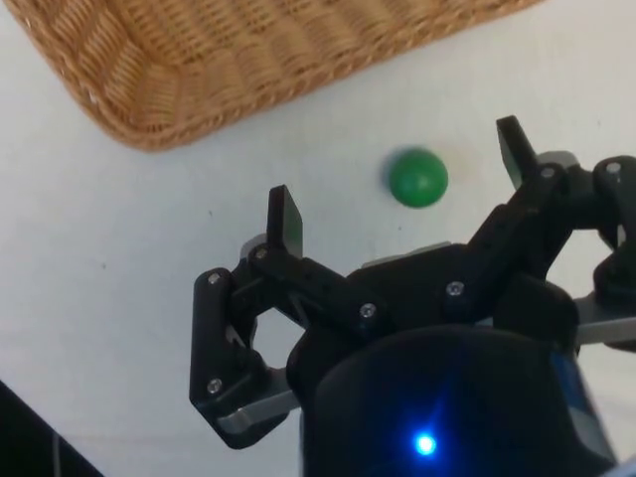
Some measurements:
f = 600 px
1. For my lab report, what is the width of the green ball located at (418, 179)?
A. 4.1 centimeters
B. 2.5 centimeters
A
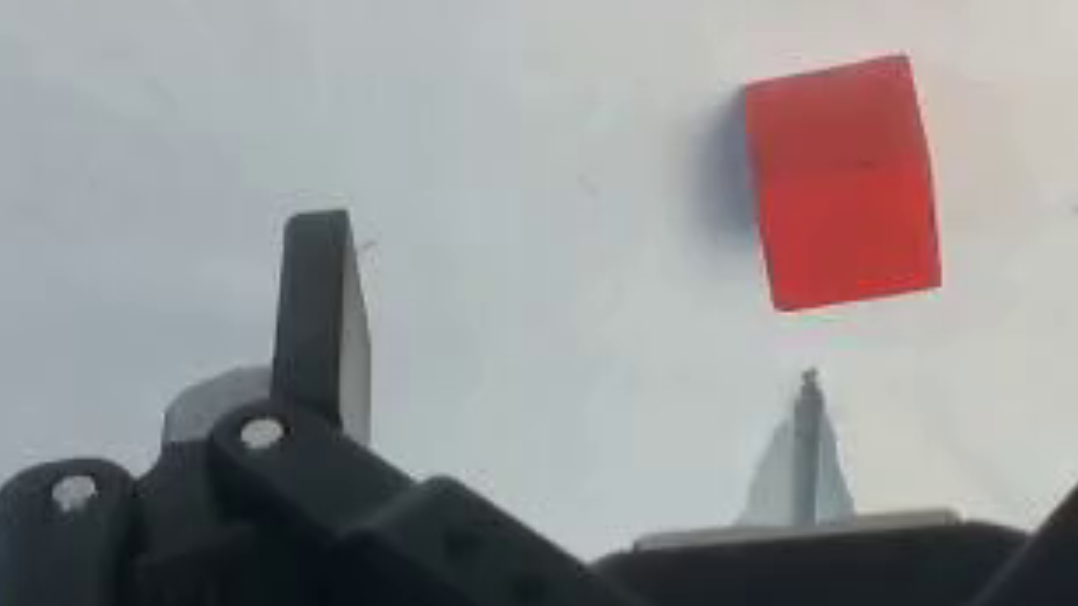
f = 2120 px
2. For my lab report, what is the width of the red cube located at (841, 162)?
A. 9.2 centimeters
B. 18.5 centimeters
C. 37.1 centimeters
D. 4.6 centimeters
D
